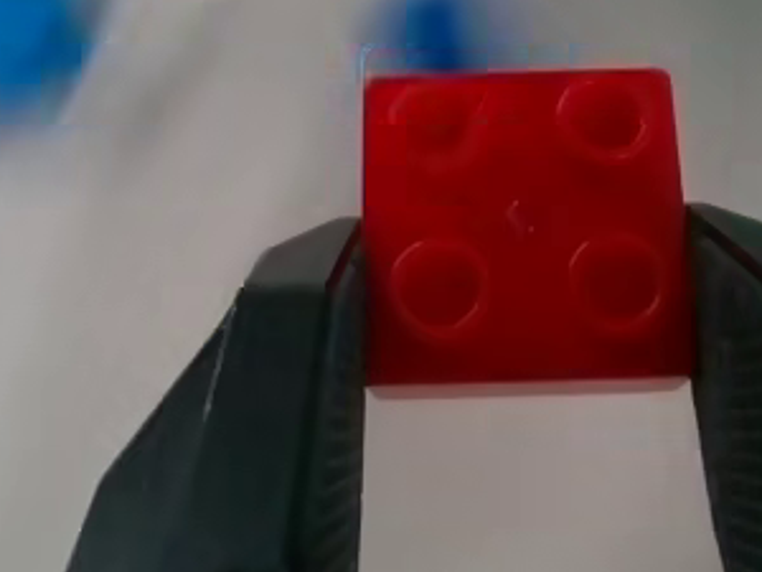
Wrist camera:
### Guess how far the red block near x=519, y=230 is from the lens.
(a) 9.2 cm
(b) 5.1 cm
(a) 9.2 cm

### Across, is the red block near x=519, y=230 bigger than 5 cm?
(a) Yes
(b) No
(b) No

